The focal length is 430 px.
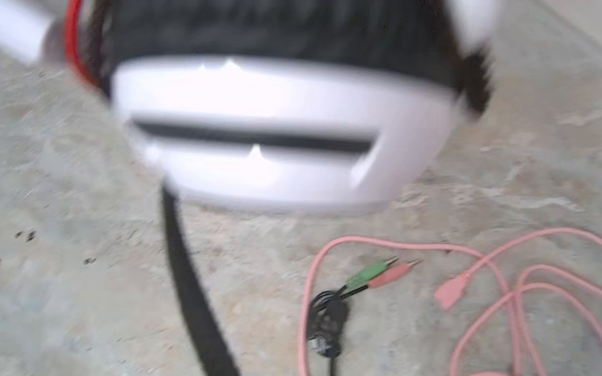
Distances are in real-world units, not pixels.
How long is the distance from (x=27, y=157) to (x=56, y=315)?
12.1 centimetres

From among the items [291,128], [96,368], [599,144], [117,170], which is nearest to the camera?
[291,128]

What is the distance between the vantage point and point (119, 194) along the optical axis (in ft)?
1.136

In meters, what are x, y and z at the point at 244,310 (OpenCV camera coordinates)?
(-0.040, 0.084, 0.322)

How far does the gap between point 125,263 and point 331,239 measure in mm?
155

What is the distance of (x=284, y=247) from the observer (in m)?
0.339

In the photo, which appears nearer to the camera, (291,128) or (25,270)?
(291,128)

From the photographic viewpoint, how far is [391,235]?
1.144ft

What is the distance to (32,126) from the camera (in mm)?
361

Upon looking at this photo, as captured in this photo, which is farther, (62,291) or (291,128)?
(62,291)

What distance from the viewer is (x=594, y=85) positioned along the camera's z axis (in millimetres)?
419

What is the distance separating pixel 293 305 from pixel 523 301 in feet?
0.606

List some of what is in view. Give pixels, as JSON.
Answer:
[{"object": "black cable", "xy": [195, 311]}]

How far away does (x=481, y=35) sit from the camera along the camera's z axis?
10.2 cm

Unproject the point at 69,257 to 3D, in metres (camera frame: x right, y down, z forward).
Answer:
(-0.168, 0.047, 0.328)

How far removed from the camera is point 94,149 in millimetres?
358

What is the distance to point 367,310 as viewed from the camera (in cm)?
32.8

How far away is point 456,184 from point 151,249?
255 millimetres
